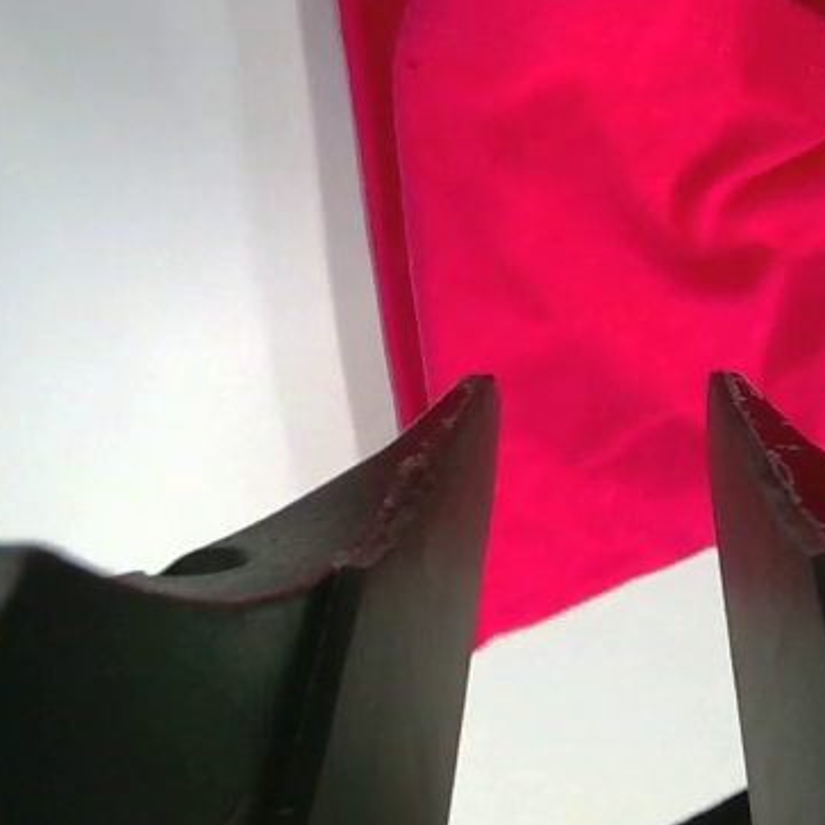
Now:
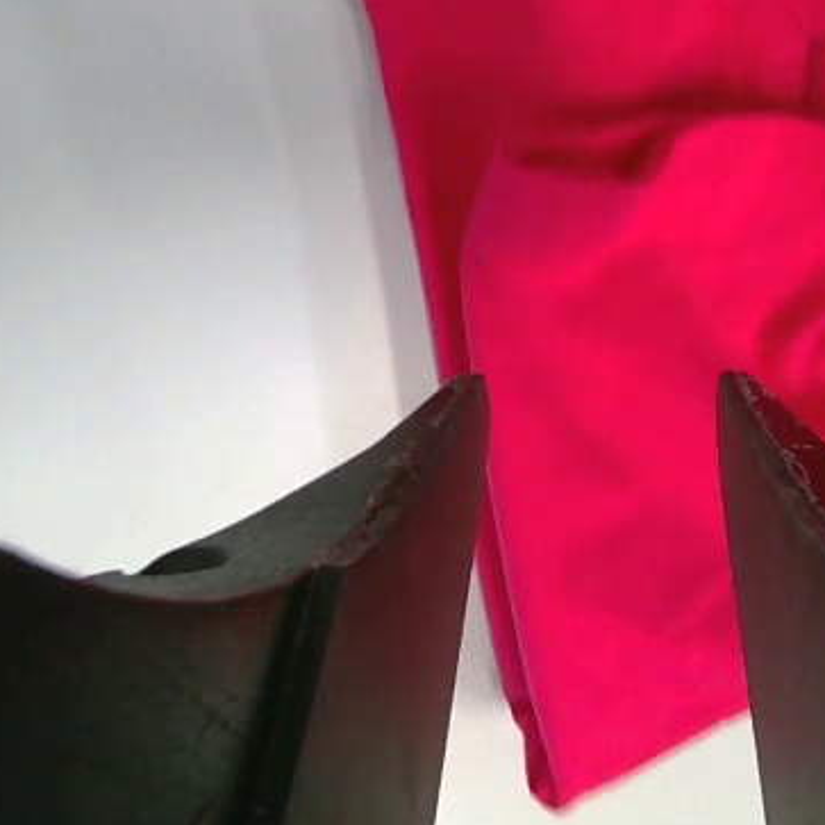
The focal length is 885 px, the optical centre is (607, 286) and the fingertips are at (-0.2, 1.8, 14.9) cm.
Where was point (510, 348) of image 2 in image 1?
[439, 160]
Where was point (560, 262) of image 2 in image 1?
[488, 79]
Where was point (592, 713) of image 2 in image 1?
[507, 544]
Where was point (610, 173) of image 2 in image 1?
out of view
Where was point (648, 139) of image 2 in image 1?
out of view
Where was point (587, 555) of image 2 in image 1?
[507, 382]
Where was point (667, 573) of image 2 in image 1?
[584, 410]
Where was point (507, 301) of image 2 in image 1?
[438, 111]
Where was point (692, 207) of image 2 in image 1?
[614, 47]
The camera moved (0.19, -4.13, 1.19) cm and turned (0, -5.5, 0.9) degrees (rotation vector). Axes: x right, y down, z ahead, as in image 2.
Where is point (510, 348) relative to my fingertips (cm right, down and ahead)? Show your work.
Same point in image 1: (439, 160)
Lens distortion: small
Without the rotation = (439, 160) rotated by (0, 5.5, -0.9) degrees = (524, 164)
Disparity in y = 164 - 348 = -184 px
Pixels from centre = 164 - 286 = -122 px
Depth = (focal length * move down - pixels from centre * move ahead) / disparity = (885 * (-4.13) - (-122) * 1.19) / (-184) = (-3655.05 - (-145.18)) / (-184) = -3509.87 / (-184) = 19.1 cm
Right of the camera = (x - centre x) * depth / focal length = (510 - 607) * 19.1 / 885 = -2.1 cm
Down from the camera = (y - centre y) * depth / focal length = (348 - 286) * 19.1 / 885 = 1.3 cm
Offset = (right, down, depth) - fingertips = (-2.1, 1.3, 19.1) - (-0.2, 1.8, 14.9) = (-1.9, -0.5, 4.2) cm
Between the fingers? no
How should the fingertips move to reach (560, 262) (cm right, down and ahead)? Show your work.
Same point in image 1: (488, 79)
Lens distortion: small
Without the rotation = (488, 79) rotated by (0, 5.5, -0.9) degrees = (570, 82)
Disparity in y = 82 - 262 = -180 px
Pixels from centre = 82 - 286 = -204 px
Depth = (focal length * move down - pixels from centre * move ahead) / disparity = (885 * (-4.13) - (-204) * 1.19) / (-180) = (-3655.05 - (-242.76)) / (-180) = -3412.29 / (-180) = 19.0 cm
Right of the camera = (x - centre x) * depth / focal length = (560 - 607) * 19.0 / 885 = -1.0 cm
Down from the camera = (y - centre y) * depth / focal length = (262 - 286) * 19.0 / 885 = -0.5 cm
Offset = (right, down, depth) - fingertips = (-1.0, -0.5, 19.0) - (-0.2, 1.8, 14.9) = (-0.8, -2.3, 4.1) cm
Between the fingers? no
